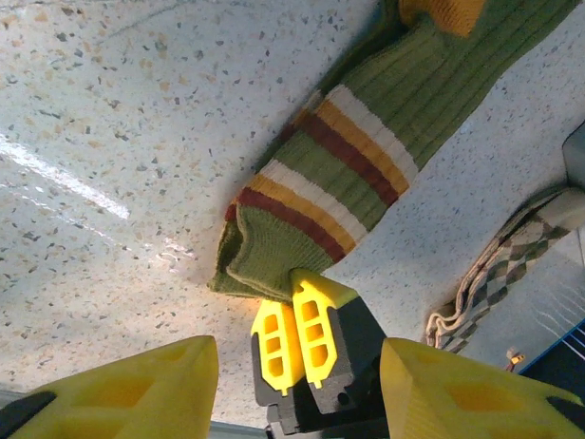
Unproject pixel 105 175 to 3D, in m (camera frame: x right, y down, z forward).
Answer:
(-0.076, -0.018, 0.151)

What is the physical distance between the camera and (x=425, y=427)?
62 mm

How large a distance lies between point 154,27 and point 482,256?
1.057 ft

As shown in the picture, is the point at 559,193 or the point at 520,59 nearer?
the point at 520,59

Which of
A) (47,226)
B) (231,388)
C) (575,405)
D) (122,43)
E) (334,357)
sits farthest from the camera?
(231,388)

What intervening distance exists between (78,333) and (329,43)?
0.615ft

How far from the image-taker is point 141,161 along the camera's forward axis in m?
0.154

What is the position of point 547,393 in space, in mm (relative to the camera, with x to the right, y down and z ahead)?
(44, 30, 63)

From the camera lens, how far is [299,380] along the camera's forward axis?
193 millimetres

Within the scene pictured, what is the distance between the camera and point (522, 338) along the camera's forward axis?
0.565 m

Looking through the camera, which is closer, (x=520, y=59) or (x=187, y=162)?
(x=187, y=162)

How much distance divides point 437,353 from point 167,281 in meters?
0.153

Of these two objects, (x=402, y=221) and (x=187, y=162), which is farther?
(x=402, y=221)

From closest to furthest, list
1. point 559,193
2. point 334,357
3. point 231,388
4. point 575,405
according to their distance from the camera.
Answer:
point 575,405
point 334,357
point 231,388
point 559,193

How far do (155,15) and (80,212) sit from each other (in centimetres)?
8.4

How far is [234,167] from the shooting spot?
17.5 centimetres

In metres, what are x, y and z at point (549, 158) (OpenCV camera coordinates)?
(0.209, -0.050, 0.297)

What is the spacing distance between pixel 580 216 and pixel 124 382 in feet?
1.257

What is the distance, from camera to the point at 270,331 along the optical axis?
211mm

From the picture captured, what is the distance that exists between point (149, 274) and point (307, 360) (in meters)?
0.091

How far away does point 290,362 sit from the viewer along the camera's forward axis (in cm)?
19.4

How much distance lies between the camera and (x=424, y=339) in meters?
0.394

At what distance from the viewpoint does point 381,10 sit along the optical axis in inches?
6.39
